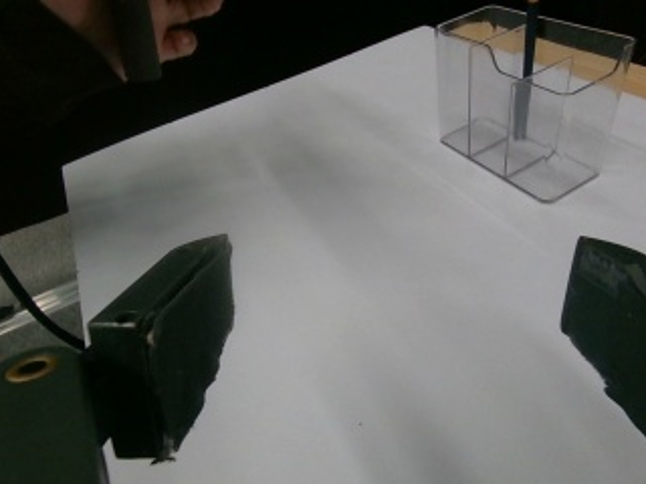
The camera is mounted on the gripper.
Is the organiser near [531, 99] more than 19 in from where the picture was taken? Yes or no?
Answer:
No
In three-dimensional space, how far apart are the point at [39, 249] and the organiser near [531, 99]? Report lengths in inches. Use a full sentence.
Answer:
The 3D distance between the point at [39, 249] and the organiser near [531, 99] comes to 64.6 in.
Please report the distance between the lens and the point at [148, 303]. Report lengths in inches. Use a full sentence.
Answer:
The range from the camera to the point at [148, 303] is 2.8 in.
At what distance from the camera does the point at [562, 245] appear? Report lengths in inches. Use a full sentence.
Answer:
Measured from the camera, the point at [562, 245] is 10.9 in away.
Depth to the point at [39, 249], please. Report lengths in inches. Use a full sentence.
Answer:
Along the camera's viewing axis, the point at [39, 249] is 59.6 in out.
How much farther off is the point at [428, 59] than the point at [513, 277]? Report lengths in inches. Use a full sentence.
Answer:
Subtracting the depth of the point at [513, 277] from that of the point at [428, 59] gives 10.0 in.
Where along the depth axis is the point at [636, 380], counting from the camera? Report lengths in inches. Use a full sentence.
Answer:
The depth of the point at [636, 380] is 2.7 in.
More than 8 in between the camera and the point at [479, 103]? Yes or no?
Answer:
Yes
